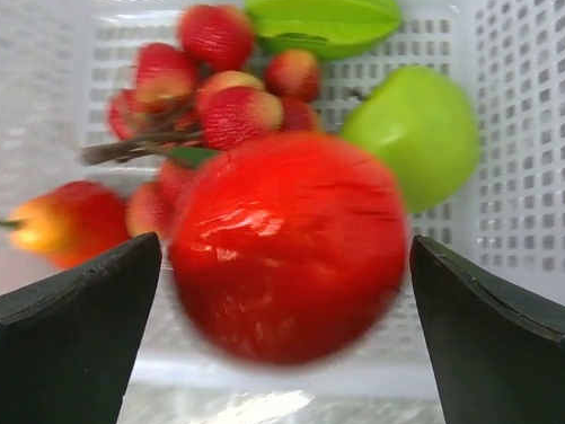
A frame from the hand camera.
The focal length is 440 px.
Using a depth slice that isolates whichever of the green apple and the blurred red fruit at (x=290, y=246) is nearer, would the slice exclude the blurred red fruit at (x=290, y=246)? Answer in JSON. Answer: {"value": "no"}
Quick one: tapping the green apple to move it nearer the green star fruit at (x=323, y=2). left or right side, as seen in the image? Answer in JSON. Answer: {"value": "right"}
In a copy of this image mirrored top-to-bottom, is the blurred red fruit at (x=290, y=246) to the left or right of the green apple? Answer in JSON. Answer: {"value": "left"}
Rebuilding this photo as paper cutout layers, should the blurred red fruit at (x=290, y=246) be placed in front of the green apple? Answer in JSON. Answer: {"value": "yes"}
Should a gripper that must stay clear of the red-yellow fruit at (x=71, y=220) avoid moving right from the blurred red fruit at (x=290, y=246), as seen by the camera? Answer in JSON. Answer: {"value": "no"}
